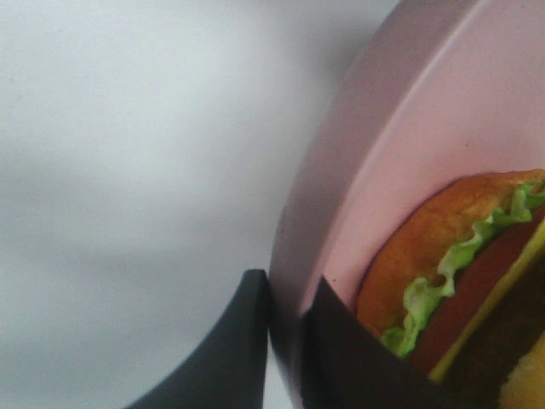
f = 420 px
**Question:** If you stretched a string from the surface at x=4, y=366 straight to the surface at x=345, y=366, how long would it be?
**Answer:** ~168 millimetres

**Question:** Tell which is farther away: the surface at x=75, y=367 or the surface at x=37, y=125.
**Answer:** the surface at x=75, y=367

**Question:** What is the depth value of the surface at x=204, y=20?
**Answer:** ~176 millimetres

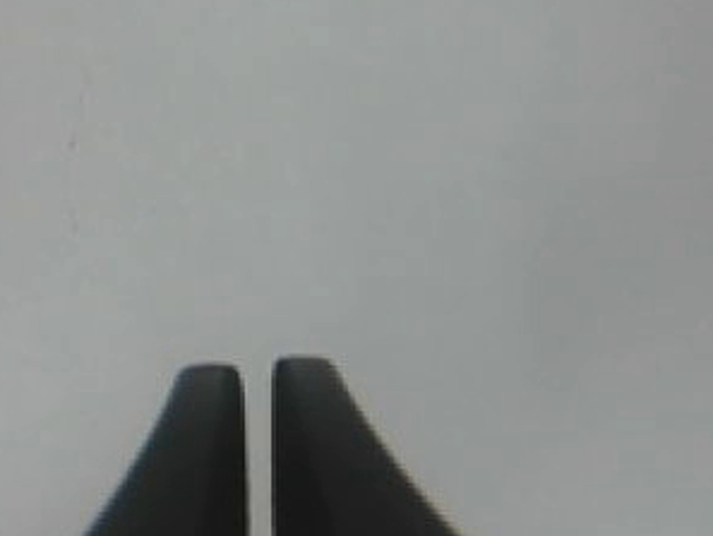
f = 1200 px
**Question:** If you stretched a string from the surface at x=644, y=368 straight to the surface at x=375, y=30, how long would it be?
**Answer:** ~110 millimetres

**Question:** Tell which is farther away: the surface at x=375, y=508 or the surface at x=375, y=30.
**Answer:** the surface at x=375, y=30

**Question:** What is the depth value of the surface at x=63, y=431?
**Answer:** ~313 millimetres

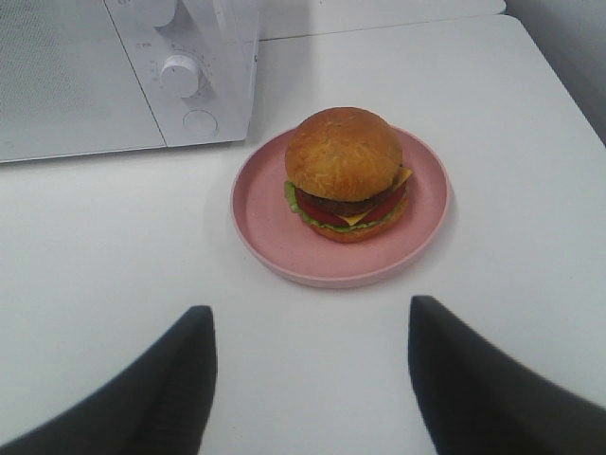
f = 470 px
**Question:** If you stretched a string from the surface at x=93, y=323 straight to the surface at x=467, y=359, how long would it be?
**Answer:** ~398 millimetres

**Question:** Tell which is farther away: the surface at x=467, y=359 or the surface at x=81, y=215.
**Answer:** the surface at x=81, y=215

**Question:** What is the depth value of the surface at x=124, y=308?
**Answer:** ~423 millimetres

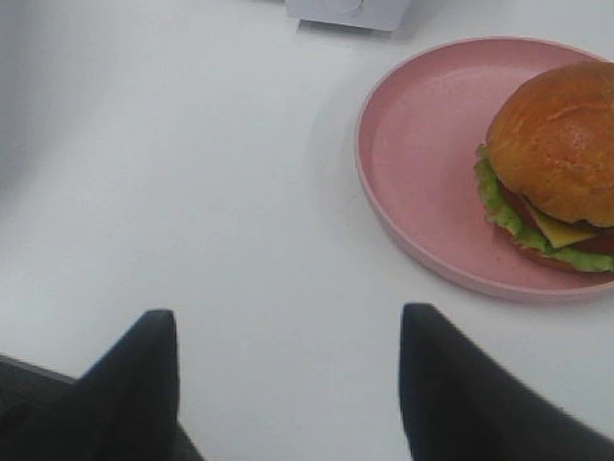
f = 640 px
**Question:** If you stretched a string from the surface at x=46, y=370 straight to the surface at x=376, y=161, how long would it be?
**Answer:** ~242 millimetres

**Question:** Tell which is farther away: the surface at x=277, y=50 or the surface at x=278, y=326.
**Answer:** the surface at x=277, y=50

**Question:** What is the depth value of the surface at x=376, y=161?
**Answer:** ~432 millimetres

